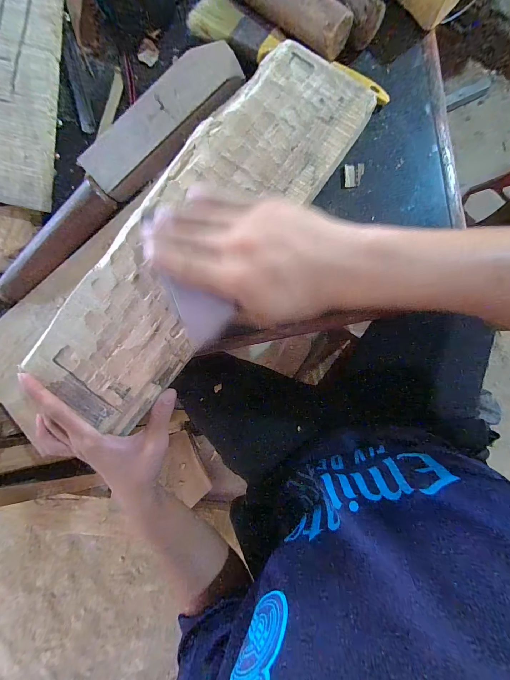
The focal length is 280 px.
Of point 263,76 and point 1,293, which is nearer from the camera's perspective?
point 263,76

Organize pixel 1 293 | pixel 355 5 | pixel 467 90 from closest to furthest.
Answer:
pixel 355 5 → pixel 1 293 → pixel 467 90

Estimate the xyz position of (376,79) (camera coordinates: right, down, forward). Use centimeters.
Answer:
(10.8, -23.2, 25.3)

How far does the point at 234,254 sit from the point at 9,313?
10.15 inches

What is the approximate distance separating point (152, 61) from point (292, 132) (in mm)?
165

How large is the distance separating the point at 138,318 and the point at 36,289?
0.396 feet

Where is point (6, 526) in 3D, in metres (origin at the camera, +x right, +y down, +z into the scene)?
(-0.969, 0.725, 1.104)

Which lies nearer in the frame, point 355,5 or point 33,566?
point 355,5

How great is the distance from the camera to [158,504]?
0.967 ft

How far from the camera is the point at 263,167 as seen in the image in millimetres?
234

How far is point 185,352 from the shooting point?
0.256 meters

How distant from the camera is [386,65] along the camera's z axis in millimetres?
251

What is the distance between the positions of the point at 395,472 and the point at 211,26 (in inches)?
16.70

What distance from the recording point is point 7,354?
0.296 meters

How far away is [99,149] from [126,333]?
16.7 cm

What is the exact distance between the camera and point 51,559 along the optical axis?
108.6 centimetres

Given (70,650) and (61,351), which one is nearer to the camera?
(61,351)

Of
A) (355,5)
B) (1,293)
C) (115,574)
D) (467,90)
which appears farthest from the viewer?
(115,574)

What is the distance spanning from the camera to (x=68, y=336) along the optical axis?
0.848ft

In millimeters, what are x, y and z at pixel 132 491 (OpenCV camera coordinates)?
(-121, 149, 280)

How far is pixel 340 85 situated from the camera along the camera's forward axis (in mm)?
223

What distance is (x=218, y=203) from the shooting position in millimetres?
215

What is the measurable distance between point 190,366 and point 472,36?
1226 millimetres
